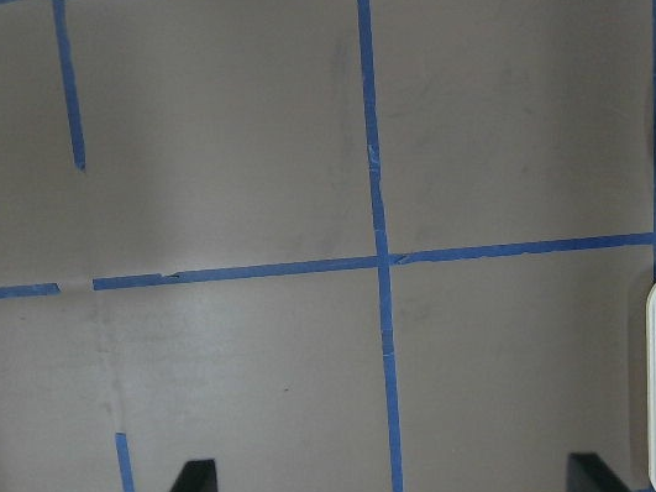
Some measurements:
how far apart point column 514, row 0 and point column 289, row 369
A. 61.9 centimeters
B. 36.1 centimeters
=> B
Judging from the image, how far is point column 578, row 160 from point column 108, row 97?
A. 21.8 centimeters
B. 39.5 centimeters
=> B
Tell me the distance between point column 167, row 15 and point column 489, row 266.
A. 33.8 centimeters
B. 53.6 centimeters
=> A
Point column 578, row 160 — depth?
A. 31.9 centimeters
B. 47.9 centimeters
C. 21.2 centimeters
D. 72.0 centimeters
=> B
